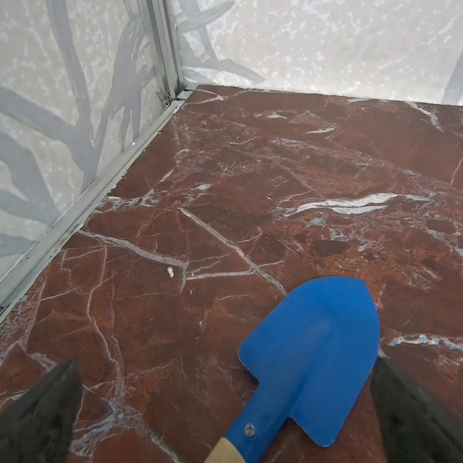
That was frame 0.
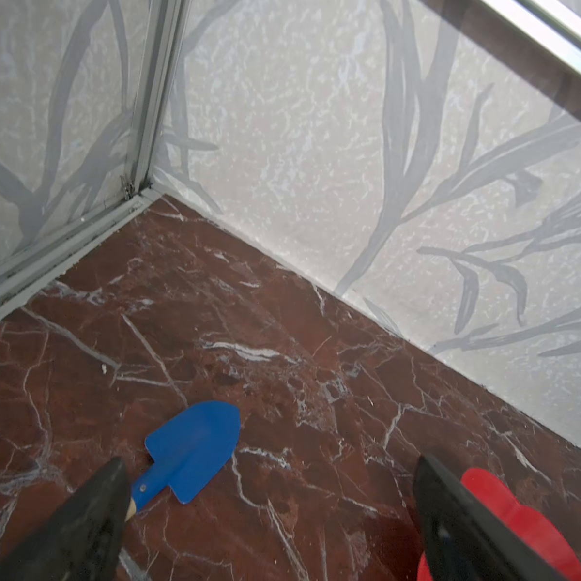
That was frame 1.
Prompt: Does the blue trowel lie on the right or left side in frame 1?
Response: left

